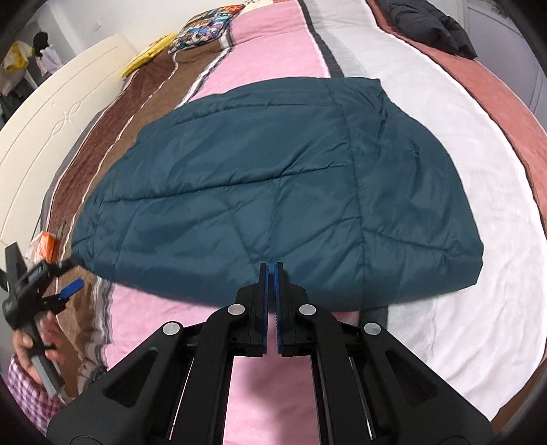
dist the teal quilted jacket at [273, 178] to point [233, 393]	21.3 centimetres
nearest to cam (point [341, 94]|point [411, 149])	point [411, 149]
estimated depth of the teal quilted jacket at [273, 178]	18.0 centimetres
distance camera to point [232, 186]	18.6 centimetres
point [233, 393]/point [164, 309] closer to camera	point [233, 393]
